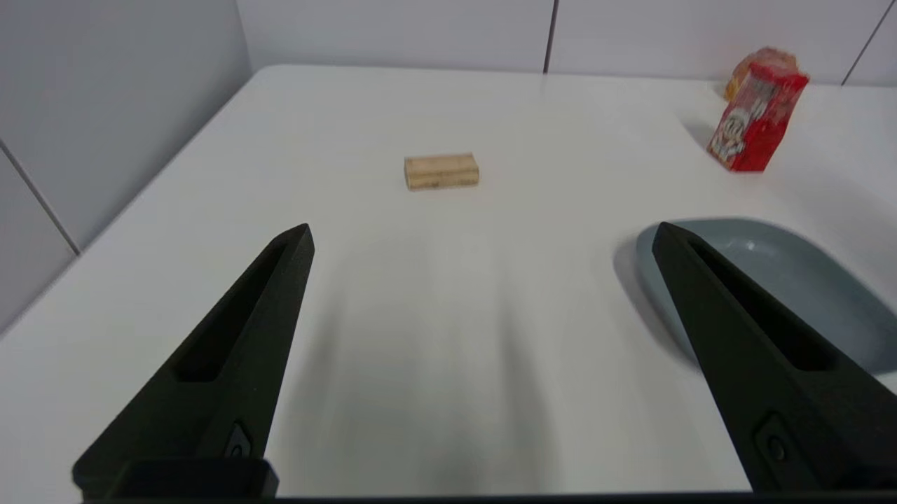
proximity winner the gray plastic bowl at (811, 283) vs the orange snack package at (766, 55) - the gray plastic bowl
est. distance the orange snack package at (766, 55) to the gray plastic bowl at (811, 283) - 12.7 in
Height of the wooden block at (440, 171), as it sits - 0.6 in
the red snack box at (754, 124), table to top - 3.4 in
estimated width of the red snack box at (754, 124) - 2.1 in
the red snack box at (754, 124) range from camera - 15.5 in
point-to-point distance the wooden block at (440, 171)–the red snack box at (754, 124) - 11.0 in
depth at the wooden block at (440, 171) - 14.9 in
